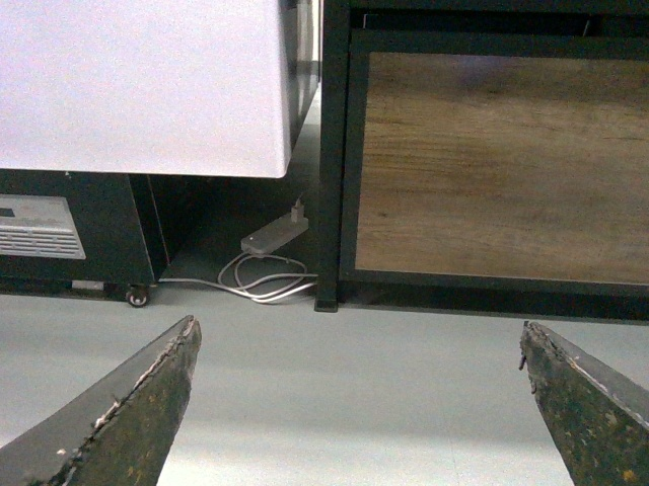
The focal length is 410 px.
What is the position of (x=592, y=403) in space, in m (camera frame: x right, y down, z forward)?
(0.051, 0.030, 0.076)

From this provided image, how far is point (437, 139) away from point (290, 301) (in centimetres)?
46.8

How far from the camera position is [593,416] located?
0.250 ft

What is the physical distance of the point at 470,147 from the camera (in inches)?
27.56

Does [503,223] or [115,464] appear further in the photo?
[503,223]

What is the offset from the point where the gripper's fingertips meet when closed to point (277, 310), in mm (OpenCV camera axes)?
(-113, 117, 797)

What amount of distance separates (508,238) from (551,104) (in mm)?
257

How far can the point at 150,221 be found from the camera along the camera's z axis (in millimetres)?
855

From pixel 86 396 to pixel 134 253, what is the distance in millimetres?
861

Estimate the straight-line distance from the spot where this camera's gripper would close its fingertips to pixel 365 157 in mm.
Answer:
653

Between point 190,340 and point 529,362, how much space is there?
0.263 feet

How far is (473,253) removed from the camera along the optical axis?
32.07 inches

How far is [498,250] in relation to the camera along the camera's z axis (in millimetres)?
809

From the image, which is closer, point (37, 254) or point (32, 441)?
point (32, 441)

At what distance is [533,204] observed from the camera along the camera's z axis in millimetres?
750

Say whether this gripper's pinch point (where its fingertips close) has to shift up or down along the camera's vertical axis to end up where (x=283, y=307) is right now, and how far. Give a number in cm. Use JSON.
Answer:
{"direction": "down", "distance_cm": 11.1}

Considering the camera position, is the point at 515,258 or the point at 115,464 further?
the point at 515,258

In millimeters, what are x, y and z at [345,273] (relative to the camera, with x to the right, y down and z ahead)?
(44, 54, 851)

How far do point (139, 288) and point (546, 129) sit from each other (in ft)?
2.840

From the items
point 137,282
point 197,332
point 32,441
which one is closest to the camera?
point 32,441

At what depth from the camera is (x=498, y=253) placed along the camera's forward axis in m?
0.811

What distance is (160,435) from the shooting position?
81 mm

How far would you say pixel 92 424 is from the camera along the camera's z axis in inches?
2.50

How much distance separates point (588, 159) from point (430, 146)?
0.276 m

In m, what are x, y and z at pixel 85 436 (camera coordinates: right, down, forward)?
(-0.036, 0.029, 0.061)

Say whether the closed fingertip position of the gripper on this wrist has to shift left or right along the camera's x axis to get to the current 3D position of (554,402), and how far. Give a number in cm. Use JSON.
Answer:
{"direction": "right", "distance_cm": 4.1}

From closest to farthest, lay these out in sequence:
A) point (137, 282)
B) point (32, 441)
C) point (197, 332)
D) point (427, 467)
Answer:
point (32, 441) < point (197, 332) < point (427, 467) < point (137, 282)
